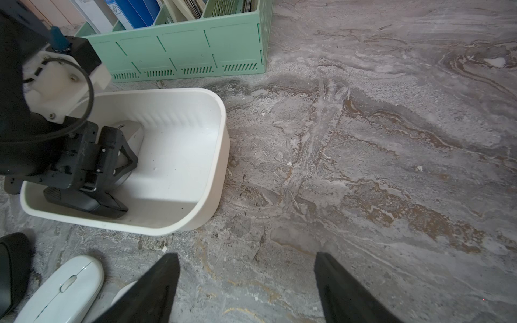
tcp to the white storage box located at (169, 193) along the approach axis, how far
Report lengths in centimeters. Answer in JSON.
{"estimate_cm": 14.0}
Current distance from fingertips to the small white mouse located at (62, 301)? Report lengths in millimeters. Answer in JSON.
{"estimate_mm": 240}
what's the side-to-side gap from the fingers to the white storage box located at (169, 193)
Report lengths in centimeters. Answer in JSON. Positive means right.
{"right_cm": -11.0}
